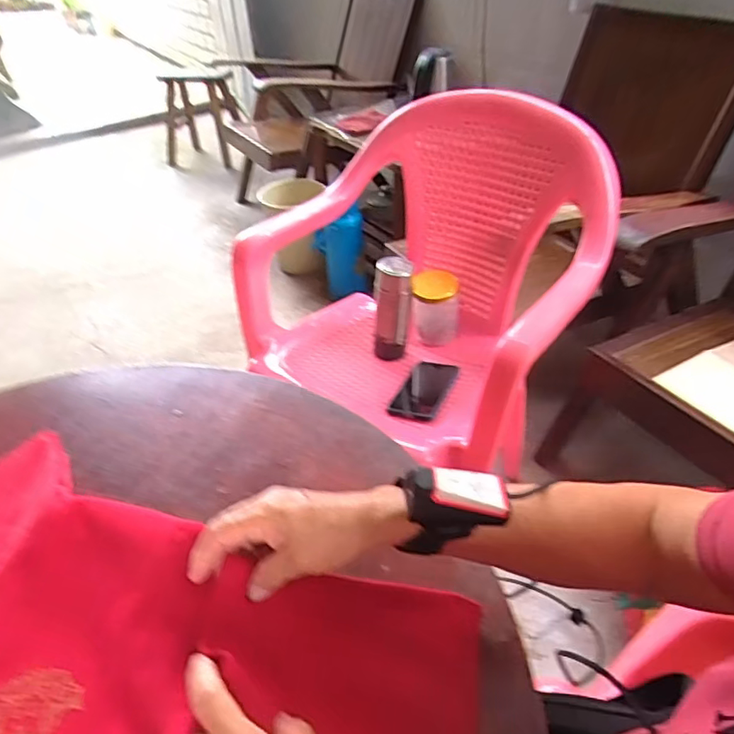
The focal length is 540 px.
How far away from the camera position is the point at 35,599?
17.45 inches

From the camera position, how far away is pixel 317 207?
3.161ft

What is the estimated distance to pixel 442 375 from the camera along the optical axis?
37.53 inches

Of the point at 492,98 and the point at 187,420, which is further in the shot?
the point at 492,98

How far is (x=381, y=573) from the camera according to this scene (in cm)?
48.7

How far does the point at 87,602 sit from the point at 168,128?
239.6cm

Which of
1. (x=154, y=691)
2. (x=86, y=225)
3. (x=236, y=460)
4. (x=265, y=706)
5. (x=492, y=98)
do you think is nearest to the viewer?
(x=265, y=706)

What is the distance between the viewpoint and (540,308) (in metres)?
0.715

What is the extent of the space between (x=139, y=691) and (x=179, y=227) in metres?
1.798

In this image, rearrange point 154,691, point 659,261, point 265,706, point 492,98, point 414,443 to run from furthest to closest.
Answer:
point 659,261 → point 492,98 → point 414,443 → point 154,691 → point 265,706

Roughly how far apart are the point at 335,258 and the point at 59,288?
0.878 metres

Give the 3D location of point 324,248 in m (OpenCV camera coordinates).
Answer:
(-0.124, -0.350, 1.606)

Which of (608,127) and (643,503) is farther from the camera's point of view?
(608,127)

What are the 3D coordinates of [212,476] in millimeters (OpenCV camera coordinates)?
(-162, 115, 570)

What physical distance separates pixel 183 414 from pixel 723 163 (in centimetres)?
116.9

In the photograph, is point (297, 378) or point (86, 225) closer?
point (297, 378)

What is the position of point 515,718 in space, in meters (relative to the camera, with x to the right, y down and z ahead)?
(0.109, 0.258, 0.400)

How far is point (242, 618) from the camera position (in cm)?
39.2

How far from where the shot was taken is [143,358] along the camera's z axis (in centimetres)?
151.9

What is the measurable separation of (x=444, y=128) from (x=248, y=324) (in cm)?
47.9

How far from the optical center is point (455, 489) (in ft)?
1.177

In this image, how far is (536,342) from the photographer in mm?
672

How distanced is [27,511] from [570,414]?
0.995 meters
